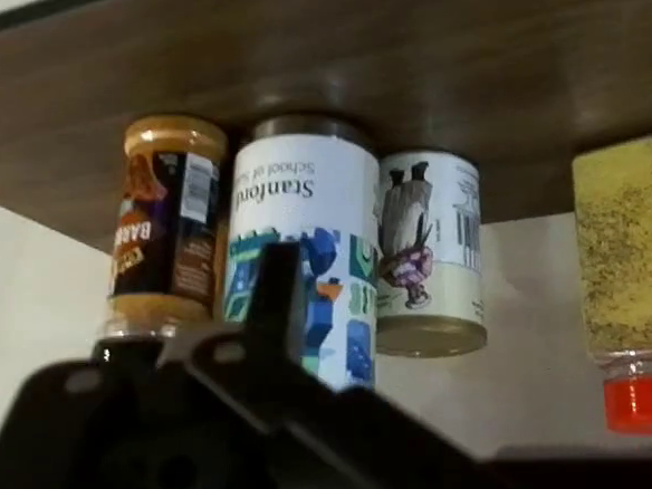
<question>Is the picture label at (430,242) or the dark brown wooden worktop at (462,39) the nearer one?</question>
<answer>The dark brown wooden worktop.</answer>
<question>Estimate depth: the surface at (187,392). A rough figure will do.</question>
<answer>~12 centimetres.</answer>
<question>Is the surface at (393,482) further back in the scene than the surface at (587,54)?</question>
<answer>Nope.</answer>
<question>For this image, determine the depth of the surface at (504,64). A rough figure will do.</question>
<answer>~36 centimetres.</answer>
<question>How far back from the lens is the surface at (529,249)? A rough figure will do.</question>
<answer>~65 centimetres.</answer>
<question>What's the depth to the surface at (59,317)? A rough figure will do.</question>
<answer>~84 centimetres.</answer>
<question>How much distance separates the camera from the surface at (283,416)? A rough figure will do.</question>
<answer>~10 centimetres.</answer>
